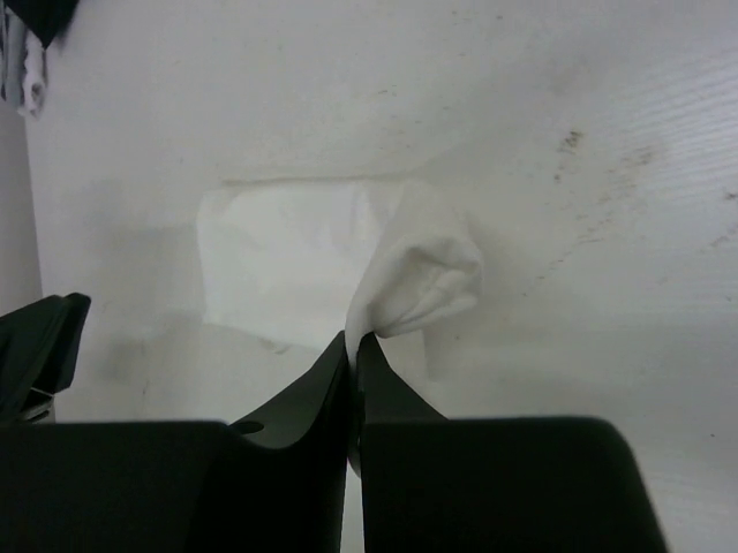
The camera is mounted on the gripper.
In this photo, does the spot at pixel (x=524, y=328) lie less than 0.4 m from the point the shot was taken from?

yes

I'd like the distance from the camera to the spot at pixel (x=675, y=47). Round it.

0.19 m

For this image, determine the depth of the spot at pixel (x=569, y=218). Round it.

0.22 m

